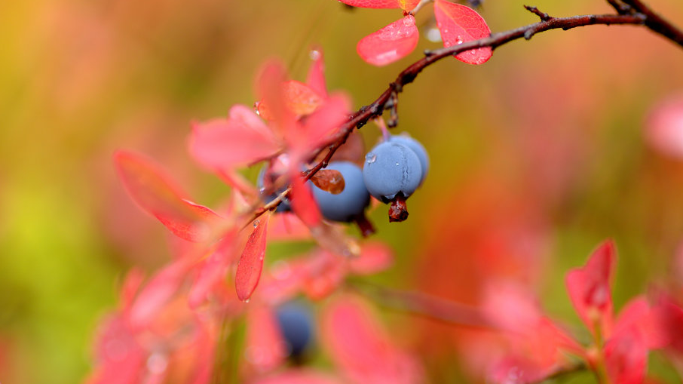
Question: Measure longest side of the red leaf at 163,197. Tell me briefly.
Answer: I'd put the red leaf at 163,197 at 1.2 centimeters.

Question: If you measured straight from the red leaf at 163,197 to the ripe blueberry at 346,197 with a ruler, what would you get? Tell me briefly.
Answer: Best guess: 2.2 centimeters.

